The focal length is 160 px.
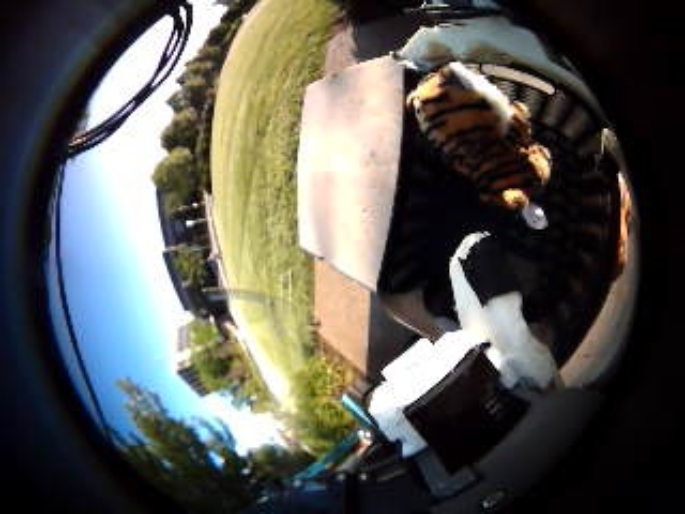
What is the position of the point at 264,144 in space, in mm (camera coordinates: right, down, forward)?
(-973, -1372, 1706)

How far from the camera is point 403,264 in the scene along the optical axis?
0.812 feet

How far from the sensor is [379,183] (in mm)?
323

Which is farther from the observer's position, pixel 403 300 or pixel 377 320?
pixel 377 320

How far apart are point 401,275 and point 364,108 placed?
1.190 ft

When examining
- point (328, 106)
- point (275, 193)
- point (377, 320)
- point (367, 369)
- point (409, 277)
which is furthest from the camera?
point (275, 193)

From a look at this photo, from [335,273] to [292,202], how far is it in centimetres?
82.0

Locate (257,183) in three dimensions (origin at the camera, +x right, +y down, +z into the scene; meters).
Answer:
(-1.207, -1.010, 2.099)

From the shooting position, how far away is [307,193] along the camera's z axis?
50.5 centimetres

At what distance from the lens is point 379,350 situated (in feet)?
4.10

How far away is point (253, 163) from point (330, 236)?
241.2 centimetres

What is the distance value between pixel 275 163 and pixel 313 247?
1.56 metres

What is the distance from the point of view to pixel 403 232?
20.9 centimetres

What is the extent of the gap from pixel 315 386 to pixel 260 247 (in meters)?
2.32

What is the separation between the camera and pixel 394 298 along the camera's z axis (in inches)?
9.40

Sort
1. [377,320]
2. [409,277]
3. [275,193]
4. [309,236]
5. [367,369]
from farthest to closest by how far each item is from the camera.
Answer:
[275,193] > [367,369] > [377,320] > [309,236] > [409,277]

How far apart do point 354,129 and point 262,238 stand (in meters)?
2.54

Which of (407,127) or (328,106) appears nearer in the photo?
(407,127)

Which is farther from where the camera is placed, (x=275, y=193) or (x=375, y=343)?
(x=275, y=193)

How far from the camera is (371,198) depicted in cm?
34.9

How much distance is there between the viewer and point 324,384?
1595mm

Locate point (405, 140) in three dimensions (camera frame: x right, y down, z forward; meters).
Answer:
(0.070, -0.122, 0.147)

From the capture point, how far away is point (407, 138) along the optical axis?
147 millimetres
